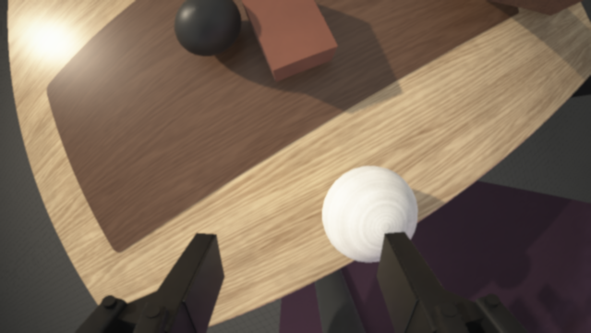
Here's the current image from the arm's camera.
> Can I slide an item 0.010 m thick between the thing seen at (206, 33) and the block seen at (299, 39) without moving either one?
No
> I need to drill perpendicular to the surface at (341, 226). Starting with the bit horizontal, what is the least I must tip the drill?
Approximately 41°
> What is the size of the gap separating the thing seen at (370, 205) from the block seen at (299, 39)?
Approximately 0.083 m
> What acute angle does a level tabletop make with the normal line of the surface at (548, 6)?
Approximately 0°
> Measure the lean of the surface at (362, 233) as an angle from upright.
Approximately 67°
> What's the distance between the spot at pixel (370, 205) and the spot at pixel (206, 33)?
Approximately 0.152 m
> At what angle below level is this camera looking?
Approximately 86°
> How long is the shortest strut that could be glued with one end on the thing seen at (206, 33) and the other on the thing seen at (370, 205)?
Approximately 0.124 m
